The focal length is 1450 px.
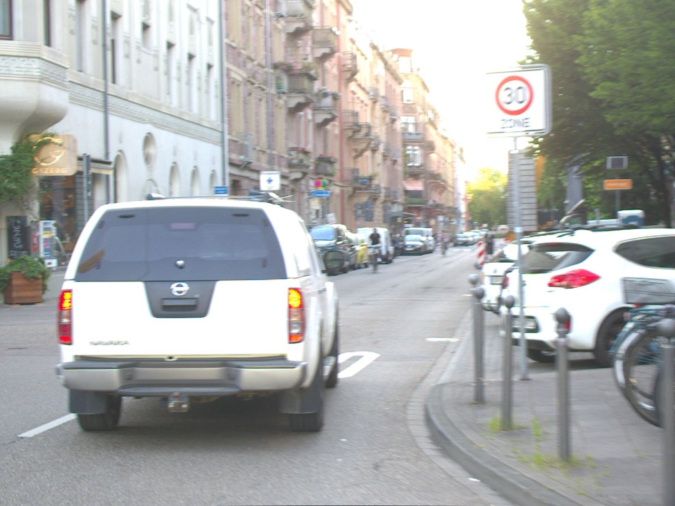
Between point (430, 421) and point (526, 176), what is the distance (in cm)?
6088

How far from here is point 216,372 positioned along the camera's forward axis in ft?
32.0

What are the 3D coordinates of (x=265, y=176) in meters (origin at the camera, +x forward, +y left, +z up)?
(58.38, 2.93, 3.08)

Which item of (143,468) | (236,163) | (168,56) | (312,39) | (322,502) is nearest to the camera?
(322,502)

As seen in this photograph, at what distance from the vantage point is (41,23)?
30.0 meters

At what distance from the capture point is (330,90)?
76.7 m

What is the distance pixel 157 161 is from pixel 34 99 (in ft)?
41.0

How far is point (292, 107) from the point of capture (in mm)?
65564

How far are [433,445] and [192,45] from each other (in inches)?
1458

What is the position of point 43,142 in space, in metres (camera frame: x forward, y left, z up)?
(30.58, 6.23, 2.33)

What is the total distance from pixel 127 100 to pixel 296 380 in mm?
29909

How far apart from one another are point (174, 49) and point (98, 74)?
7.51 metres

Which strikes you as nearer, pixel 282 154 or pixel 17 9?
pixel 17 9

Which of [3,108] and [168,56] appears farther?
[168,56]

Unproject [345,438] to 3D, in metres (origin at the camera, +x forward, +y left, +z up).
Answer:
(10.86, -0.06, -1.39)

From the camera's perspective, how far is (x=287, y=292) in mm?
9728

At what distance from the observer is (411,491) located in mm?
8563

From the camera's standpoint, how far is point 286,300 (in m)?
9.70

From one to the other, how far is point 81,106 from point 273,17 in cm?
3038

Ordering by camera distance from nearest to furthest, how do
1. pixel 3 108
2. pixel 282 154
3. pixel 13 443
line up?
pixel 13 443
pixel 3 108
pixel 282 154

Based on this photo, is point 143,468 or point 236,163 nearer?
point 143,468

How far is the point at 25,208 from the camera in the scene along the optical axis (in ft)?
102

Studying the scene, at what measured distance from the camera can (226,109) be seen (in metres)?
51.6
